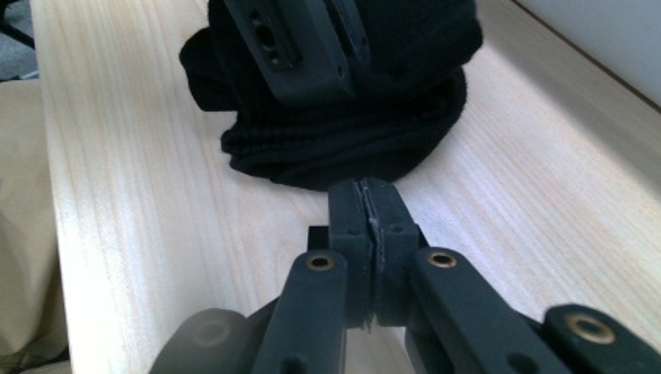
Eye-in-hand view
### distance camera the spot at [506, 25]
In cm, please. Round it. Write numbers in words.
Fifteen centimetres

### What distance is there between the spot at [294, 236] and the spot at [506, 25]? In cm, please. Round it. Write numbers in words.
Thirteen centimetres

### The spot at [631, 313] nearer to the lens than the spot at [627, 65]? Reply YES or NO.
YES

### Which of these is closer to the viewer: the spot at [206, 227] or the spot at [388, 18]?
The spot at [388, 18]

### Work out how far the spot at [631, 313] is from the spot at [206, 227]. In cm, please. Round it. Write numbers in words.
Thirteen centimetres

### What's the camera depth reading for the spot at [294, 236]? In cm, please. Round it. Write numbers in words.
Twelve centimetres

### Please tell me the depth of the spot at [440, 241] as seen from the camera. In cm, please. Round it. Write numbers in words.
Eleven centimetres

